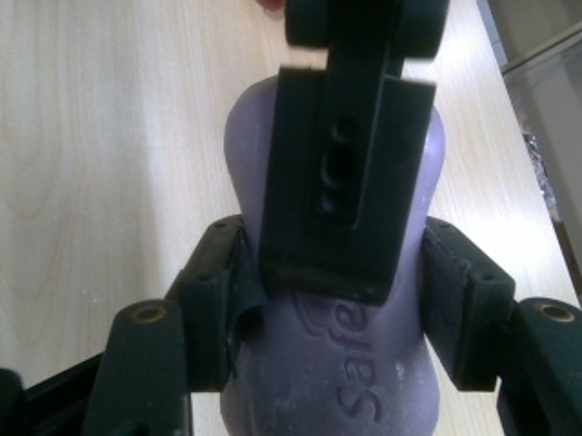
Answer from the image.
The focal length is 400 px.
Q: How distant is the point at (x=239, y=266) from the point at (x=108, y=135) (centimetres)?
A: 12.8 cm
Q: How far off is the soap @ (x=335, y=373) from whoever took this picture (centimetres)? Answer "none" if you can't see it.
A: 7.4 cm
